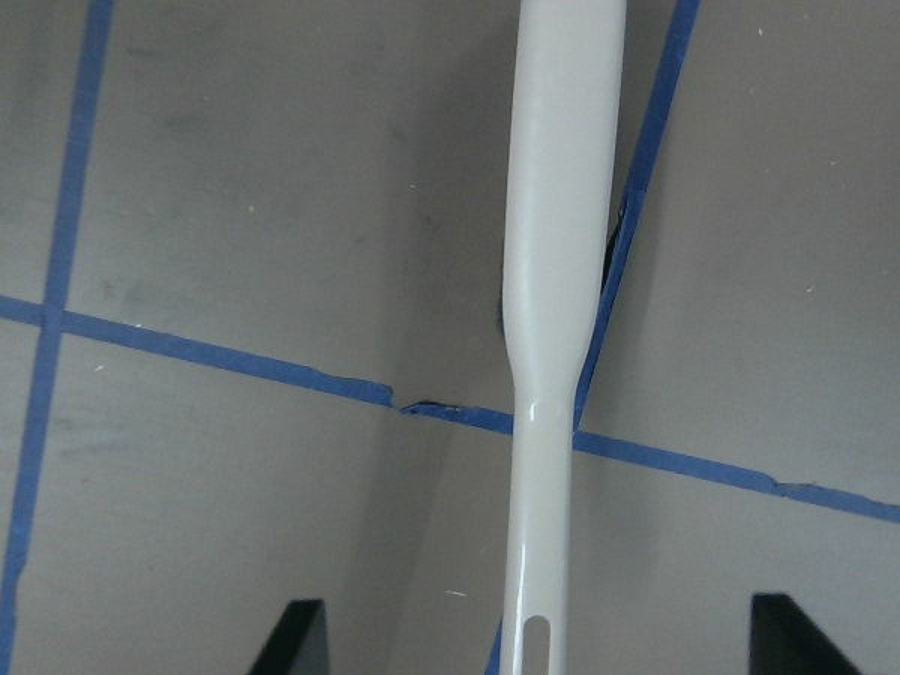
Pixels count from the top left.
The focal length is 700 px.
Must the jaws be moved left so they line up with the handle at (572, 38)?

nope

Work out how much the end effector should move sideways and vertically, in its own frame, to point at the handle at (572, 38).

right by 0.7 inches, up by 6.2 inches

